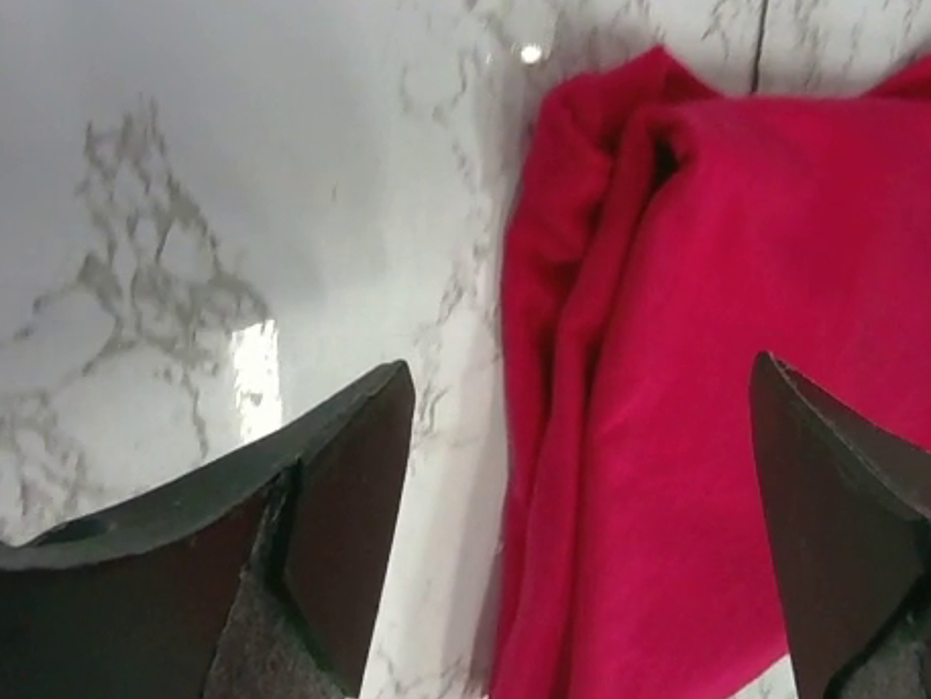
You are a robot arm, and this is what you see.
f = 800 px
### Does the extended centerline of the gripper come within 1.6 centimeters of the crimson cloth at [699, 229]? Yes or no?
no

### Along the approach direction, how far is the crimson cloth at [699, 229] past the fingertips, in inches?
roughly 1.6 inches

